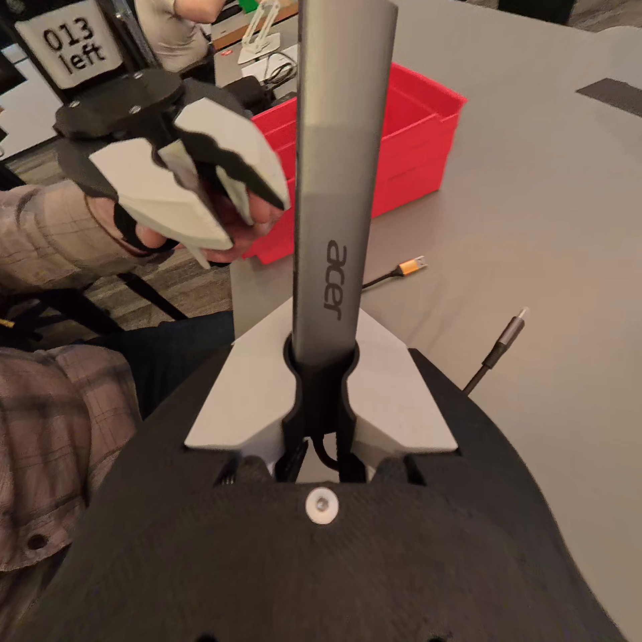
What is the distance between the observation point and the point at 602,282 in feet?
0.819

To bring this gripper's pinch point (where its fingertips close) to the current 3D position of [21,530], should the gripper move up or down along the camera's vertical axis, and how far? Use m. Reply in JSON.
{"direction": "down", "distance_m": 0.172}

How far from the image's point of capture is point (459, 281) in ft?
0.947

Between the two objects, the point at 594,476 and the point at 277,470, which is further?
the point at 594,476

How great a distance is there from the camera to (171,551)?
0.044 meters

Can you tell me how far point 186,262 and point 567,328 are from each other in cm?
175.8

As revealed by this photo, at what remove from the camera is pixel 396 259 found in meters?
0.326

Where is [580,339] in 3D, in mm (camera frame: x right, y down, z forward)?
(221, 16, 229)

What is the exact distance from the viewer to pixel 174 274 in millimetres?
1593

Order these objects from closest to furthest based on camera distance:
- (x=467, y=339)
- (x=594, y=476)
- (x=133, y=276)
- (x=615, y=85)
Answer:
1. (x=594, y=476)
2. (x=467, y=339)
3. (x=615, y=85)
4. (x=133, y=276)

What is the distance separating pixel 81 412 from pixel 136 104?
0.303 m

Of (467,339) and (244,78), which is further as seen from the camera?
(244,78)

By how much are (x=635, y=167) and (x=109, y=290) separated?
85.17 inches

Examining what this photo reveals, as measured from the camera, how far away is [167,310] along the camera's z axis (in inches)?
28.01

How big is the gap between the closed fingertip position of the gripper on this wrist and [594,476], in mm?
224

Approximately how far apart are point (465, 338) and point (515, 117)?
39.5 cm

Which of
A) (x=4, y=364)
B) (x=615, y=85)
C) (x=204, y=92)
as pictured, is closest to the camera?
(x=204, y=92)

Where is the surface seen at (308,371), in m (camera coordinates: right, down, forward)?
(-0.004, 0.017, 0.089)

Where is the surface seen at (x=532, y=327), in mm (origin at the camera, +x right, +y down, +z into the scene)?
(192, 6, 245)

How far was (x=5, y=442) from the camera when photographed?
0.707ft

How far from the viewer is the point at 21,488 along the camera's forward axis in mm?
214

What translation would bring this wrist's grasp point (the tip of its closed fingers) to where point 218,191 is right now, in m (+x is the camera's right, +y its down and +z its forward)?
(-0.071, -0.074, 0.033)

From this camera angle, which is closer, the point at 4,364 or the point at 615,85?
the point at 4,364

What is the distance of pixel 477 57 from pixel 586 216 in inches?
19.51

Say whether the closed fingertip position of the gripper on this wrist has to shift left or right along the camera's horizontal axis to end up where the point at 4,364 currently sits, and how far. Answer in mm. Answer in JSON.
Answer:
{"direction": "left", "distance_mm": 336}

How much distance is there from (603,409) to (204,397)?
0.278 metres

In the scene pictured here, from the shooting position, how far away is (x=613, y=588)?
157 millimetres
